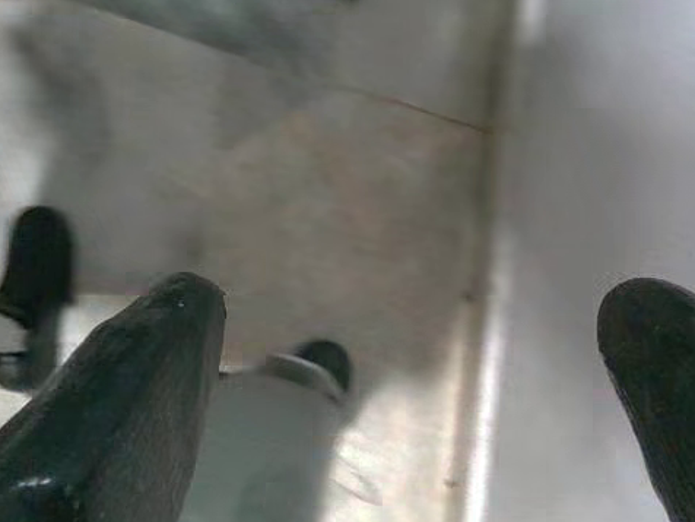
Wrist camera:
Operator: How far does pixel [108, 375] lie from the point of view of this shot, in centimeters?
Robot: roughly 6.6 centimeters
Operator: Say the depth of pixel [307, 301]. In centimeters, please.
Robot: roughly 62.4 centimeters
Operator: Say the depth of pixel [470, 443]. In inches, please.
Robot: roughly 21.7 inches
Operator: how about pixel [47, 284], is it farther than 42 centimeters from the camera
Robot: yes
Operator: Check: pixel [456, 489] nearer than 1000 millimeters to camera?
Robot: yes
